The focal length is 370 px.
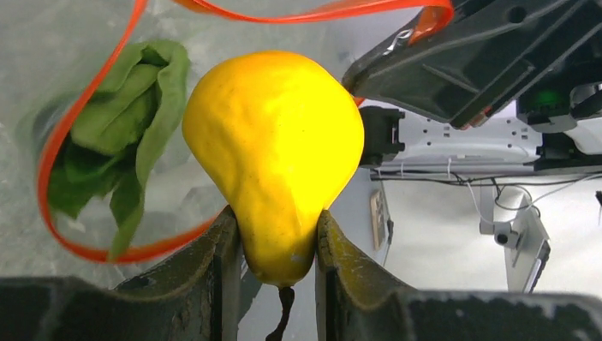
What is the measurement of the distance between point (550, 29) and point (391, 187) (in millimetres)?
993

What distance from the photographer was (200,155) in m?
0.13

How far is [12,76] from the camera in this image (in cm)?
23.6

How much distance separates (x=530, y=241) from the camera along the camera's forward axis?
765 millimetres

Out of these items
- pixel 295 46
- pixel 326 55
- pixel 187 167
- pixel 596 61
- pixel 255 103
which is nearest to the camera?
pixel 255 103

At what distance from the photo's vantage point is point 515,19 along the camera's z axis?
0.559 feet

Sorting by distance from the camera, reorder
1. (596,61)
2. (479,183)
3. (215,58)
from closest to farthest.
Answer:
(596,61), (215,58), (479,183)

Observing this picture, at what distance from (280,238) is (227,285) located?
0.03 metres

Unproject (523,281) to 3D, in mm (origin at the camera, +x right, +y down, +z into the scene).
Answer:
(427, 213, 706)

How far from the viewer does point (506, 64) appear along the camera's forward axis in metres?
0.19

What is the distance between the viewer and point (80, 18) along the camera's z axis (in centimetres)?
27.7

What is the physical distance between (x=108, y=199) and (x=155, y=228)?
0.183ft

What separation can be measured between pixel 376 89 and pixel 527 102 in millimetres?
203

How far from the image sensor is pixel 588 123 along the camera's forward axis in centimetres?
38.6

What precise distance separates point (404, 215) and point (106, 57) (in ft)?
3.61

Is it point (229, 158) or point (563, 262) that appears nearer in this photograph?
point (229, 158)

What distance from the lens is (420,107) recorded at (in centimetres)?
19.8

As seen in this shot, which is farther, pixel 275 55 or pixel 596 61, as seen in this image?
pixel 596 61

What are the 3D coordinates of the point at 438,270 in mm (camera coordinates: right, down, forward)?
(525, 383, 1418)

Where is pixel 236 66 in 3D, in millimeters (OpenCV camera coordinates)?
(-22, -36, 127)

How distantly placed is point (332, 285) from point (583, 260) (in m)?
1.35

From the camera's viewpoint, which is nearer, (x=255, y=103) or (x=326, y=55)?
(x=255, y=103)

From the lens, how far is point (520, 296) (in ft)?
0.11
